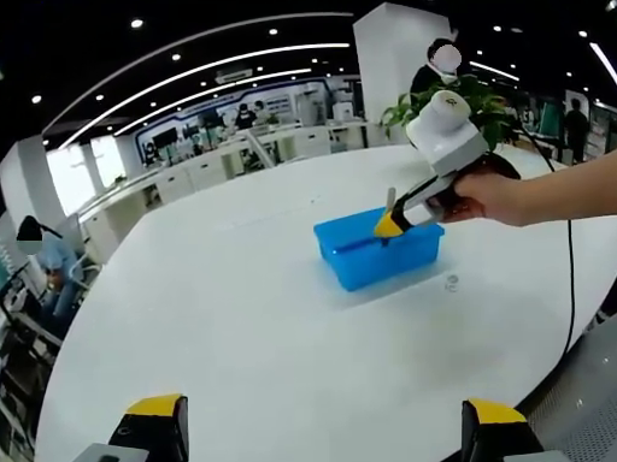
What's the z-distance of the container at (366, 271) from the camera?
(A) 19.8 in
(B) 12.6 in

(B) 12.6 in

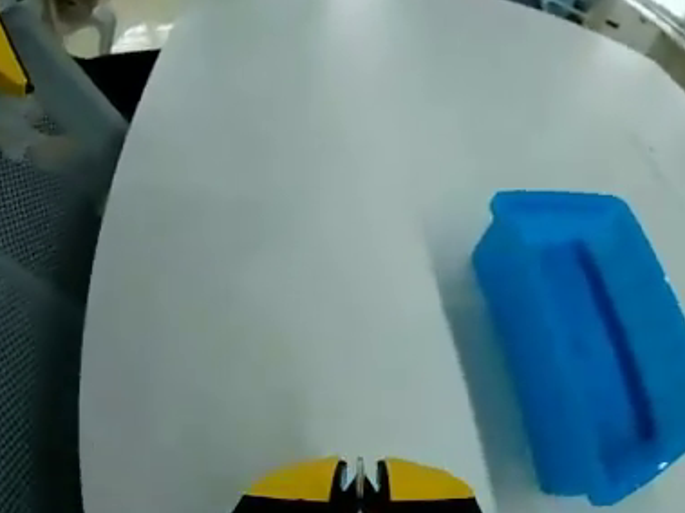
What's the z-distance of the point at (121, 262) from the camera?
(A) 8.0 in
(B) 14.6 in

(A) 8.0 in

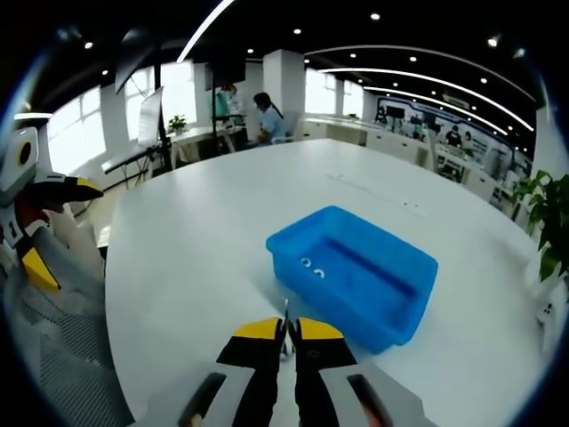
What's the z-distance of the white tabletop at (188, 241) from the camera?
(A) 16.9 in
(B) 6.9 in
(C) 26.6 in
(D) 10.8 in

(D) 10.8 in

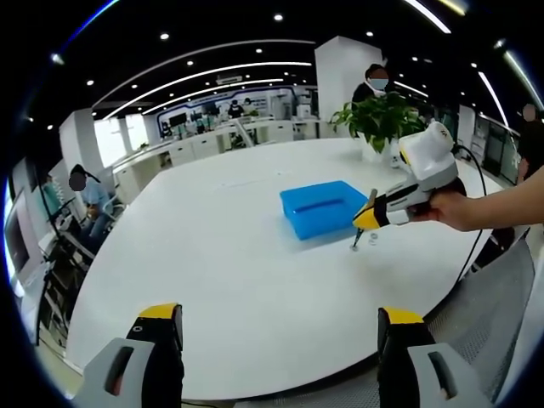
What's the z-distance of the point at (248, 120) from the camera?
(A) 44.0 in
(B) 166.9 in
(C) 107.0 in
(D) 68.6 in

(B) 166.9 in

